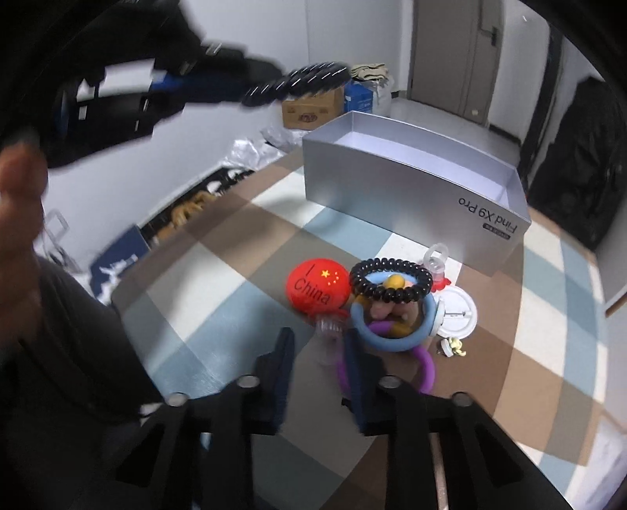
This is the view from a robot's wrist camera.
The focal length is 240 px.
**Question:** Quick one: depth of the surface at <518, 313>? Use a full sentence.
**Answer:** The distance between the camera and the surface at <518, 313> comes out to 14.0 centimetres.

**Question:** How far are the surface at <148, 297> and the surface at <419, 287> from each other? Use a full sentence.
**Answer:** The surface at <148, 297> and the surface at <419, 287> sit about 19.4 centimetres from each other.

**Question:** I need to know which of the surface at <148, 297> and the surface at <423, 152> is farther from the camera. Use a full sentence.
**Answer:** In terms of distance to the camera, between the surface at <148, 297> and the surface at <423, 152> the larger belongs to the surface at <423, 152>.

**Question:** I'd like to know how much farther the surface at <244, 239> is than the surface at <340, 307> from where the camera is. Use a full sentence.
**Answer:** In this image, the surface at <244, 239> is behind the surface at <340, 307> by roughly 3.9 centimetres.

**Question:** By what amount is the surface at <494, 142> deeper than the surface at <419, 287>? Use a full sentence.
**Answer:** Compared with the surface at <419, 287>, the surface at <494, 142> is farther from the lens by 123.8 centimetres.

